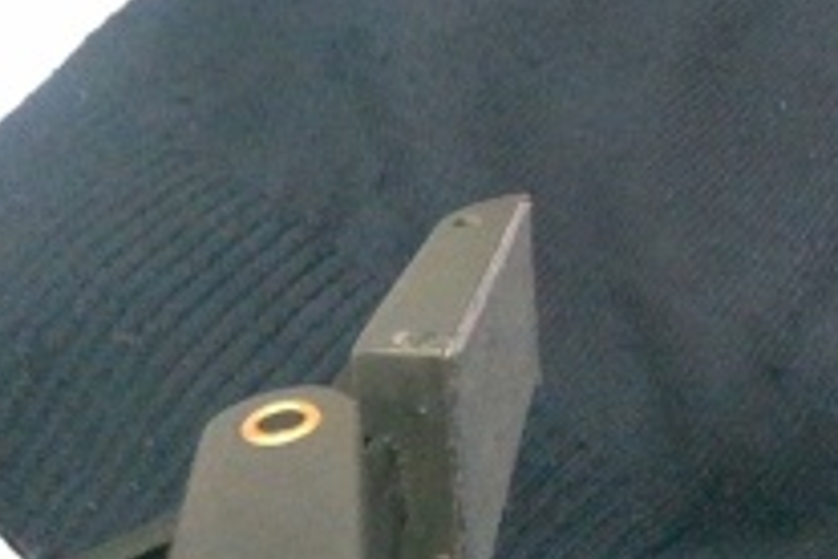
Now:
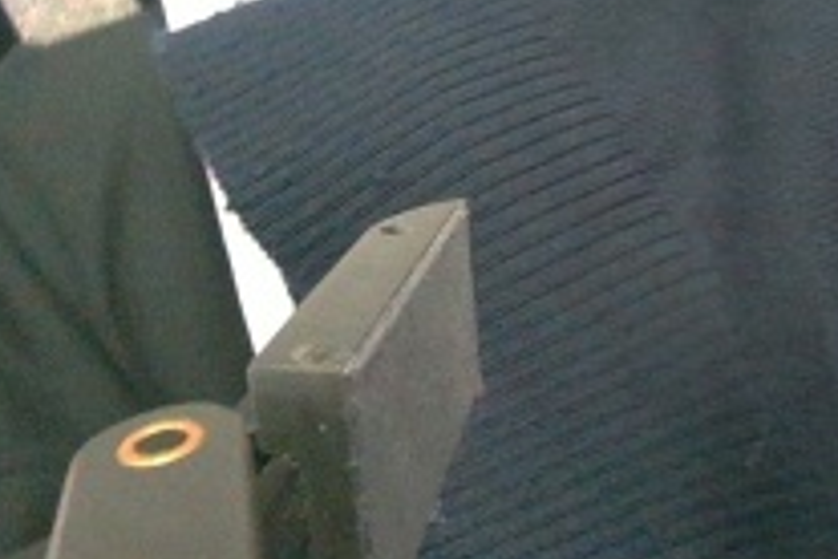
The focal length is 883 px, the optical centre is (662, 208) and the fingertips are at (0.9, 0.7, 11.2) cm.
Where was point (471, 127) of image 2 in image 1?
[114, 264]
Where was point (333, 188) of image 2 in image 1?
out of view
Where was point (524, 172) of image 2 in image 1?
[185, 285]
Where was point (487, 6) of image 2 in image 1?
[102, 144]
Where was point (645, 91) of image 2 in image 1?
[294, 161]
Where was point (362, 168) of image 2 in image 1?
[7, 349]
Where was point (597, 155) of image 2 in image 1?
[261, 240]
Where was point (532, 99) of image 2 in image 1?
[174, 212]
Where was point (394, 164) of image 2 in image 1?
[41, 330]
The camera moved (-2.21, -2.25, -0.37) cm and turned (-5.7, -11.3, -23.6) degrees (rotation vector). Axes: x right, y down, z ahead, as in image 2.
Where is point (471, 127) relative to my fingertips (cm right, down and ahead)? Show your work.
In image 1: (114, 264)
Lens distortion: small
Without the rotation = (114, 264) rotated by (5.7, 11.3, 23.6) degrees = (361, 5)
Parallax in y = 5 - 127 = -122 px
Pixels from centre = 5 - 208 = -203 px
Depth = (focal length * move down - pixels from centre * move ahead) / parallax = (883 * (-2.25) - (-203) * (-0.37)) / (-122) = (-1986.75 - 75.11) / (-122) = -2061.86 / (-122) = 16.9 cm
Right of the camera = (x - centre x) * depth / focal length = (471 - 662) * 16.9 / 883 = -3.7 cm
Down from the camera = (y - centre y) * depth / focal length = (127 - 208) * 16.9 / 883 = -1.6 cm
From the fingertips = (right, down, depth) - fingertips = (-3.7, -1.6, 16.9) - (0.9, 0.7, 11.2) = (-4.6, -2.3, 5.7) cm
Would the fingertips close on that exact spot? no
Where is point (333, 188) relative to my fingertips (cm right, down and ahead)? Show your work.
In image 1: out of view, so can't triangulate
Depth ~ 16.8 cm
Right of the camera = (x - centre x) * depth / focal length = (333 - 662) * 16.8 / 883 = -6.3 cm
Down from the camera = (y - centre y) * depth / focal length = (188 - 208) * 16.8 / 883 = -0.4 cm
From the fingertips = (right, down, depth) - fingertips = (-6.3, -0.4, 16.8) - (0.9, 0.7, 11.2) = (-7.2, -1.1, 5.6) cm
Would the fingertips close on that exact spot? no
